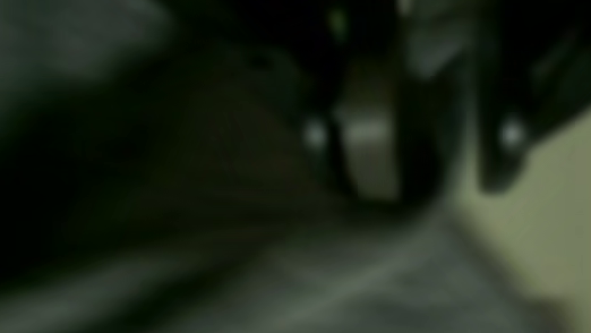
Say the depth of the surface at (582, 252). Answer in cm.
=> roughly 32.5 cm
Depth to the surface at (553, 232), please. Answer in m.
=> roughly 0.303 m
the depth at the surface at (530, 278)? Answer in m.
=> roughly 0.290 m
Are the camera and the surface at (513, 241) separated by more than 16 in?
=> no
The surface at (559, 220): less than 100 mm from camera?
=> no
